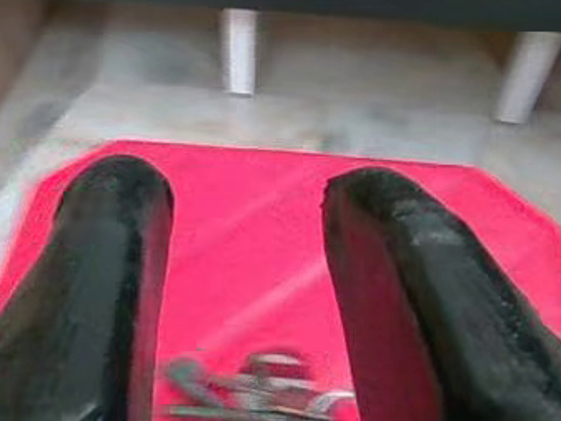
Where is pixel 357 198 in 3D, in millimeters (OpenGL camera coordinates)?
(9, 1, -86)

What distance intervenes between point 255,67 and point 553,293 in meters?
0.753

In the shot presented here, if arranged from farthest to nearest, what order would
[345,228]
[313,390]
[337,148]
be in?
[337,148], [313,390], [345,228]

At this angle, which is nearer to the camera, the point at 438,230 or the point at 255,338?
the point at 438,230

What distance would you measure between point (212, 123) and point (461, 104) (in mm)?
384

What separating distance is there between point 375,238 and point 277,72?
1027 mm

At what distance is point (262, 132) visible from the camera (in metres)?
0.987

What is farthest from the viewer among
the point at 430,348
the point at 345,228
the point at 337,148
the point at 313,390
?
the point at 337,148

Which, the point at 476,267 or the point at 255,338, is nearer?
the point at 476,267

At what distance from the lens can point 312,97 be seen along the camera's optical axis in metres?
1.045

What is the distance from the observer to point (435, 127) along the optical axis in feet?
3.299

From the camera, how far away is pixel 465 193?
0.331 metres

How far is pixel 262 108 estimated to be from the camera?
102.4 centimetres

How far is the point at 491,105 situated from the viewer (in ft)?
3.408

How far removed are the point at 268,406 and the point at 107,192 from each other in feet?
0.585

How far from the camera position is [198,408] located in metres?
0.238

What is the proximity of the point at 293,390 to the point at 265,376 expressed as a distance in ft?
0.039

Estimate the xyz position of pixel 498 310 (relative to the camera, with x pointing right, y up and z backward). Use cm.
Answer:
(2.1, -1.0, -6.7)

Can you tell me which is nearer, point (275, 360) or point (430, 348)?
point (430, 348)

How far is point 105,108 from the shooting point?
101.1cm

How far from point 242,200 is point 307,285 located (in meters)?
0.057

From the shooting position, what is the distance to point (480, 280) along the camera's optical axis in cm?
6.9

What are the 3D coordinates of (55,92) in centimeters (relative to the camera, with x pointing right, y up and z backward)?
(-36.3, 19.0, -103.4)
